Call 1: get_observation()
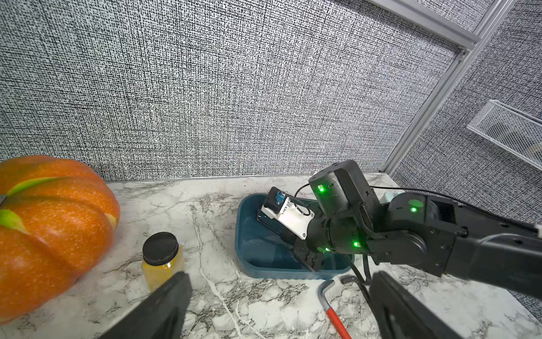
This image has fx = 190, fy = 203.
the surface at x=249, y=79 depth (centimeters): 45.0
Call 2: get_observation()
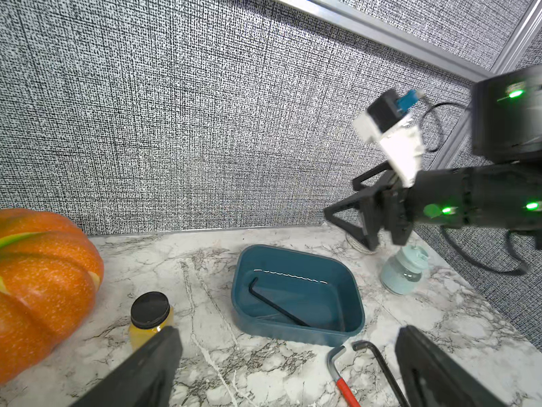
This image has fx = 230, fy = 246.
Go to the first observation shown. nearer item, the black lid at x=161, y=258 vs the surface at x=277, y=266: black lid at x=161, y=258
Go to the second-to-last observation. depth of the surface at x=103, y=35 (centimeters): 32.9
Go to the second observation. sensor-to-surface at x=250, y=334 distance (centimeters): 38.5
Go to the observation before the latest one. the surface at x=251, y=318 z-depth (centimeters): 31.5
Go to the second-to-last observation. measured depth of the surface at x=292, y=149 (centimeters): 61.3
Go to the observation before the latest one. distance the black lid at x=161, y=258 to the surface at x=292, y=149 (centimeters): 45.1
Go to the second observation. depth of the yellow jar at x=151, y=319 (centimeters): 28.7
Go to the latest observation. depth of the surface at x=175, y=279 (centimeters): 44.6
